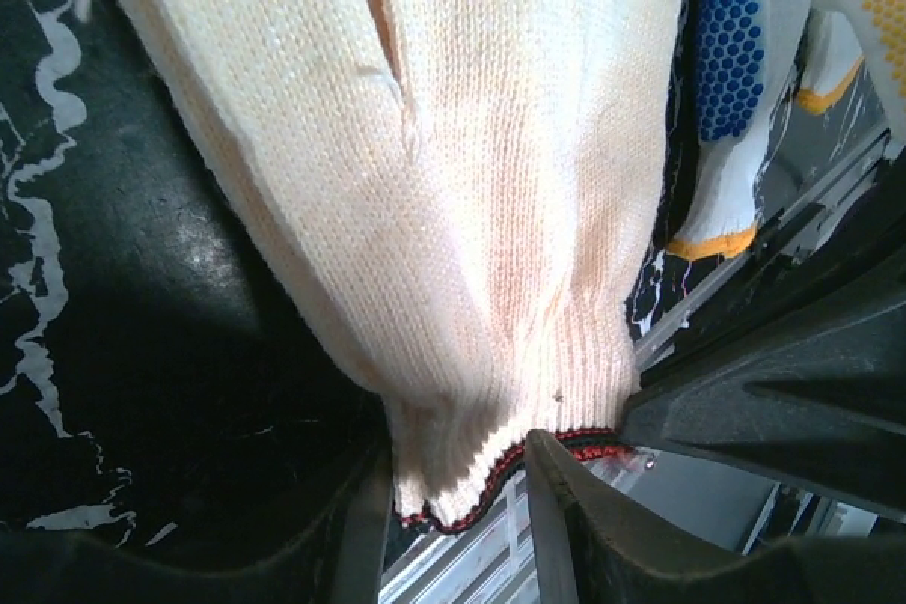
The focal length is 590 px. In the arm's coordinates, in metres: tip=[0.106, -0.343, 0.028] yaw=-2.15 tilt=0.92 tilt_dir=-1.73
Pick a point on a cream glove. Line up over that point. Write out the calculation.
Cream glove: at (437, 166)
Where the gripper would land: (458, 440)
Gap right in the image ≈ -0.005 m
Gap up in the image ≈ 0.068 m
Image right, in the arm's axes = (cos(yaw), sin(yaw)) = (cos(-2.15), sin(-2.15)) = (-0.547, -0.837)
Image up, in the arm's axes = (-sin(yaw), cos(yaw)) = (0.837, -0.547)
Move = gap right × image right + gap up × image up = -0.005 × (-0.547, -0.837) + 0.068 × (0.837, -0.547) = (0.060, -0.033) m
Goal = tip + move = (0.106, -0.343) + (0.060, -0.033) = (0.166, -0.376) m
Distance to move = √(0.060² + (-0.033)²) = 0.068 m
Lined up before the move (within 0.02 m)? 0.068 ≥ 0.02, so no
